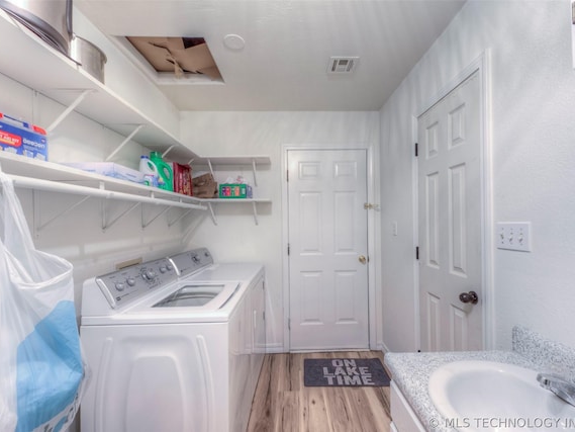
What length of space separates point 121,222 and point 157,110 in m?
1.02

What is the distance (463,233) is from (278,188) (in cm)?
170

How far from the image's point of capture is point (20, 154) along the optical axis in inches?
34.4

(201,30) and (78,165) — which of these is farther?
(201,30)

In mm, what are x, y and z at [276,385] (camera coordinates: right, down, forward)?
(-83, 1366, 2058)

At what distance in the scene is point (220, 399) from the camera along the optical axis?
3.85 ft

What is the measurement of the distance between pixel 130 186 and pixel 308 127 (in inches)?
70.4

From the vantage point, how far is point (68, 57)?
0.96m

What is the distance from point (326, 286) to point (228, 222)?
1198mm

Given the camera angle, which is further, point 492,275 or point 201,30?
point 201,30

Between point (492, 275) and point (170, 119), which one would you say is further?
point (170, 119)

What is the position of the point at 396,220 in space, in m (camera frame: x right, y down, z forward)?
(0.95, 0.04, 2.15)

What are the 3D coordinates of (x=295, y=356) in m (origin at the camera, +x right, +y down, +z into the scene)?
(0.09, 1.38, 2.50)

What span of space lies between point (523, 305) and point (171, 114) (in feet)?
9.26

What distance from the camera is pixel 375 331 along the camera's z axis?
255cm

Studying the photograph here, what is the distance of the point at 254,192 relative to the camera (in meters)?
2.63

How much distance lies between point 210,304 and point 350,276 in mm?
1639

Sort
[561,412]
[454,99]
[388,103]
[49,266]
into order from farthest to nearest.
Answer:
[388,103] → [454,99] → [49,266] → [561,412]

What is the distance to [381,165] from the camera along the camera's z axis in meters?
2.52

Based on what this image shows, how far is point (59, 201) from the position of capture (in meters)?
1.28

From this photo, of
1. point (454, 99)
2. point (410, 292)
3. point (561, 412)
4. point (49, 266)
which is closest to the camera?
point (561, 412)

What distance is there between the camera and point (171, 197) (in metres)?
2.07

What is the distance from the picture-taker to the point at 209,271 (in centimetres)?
218
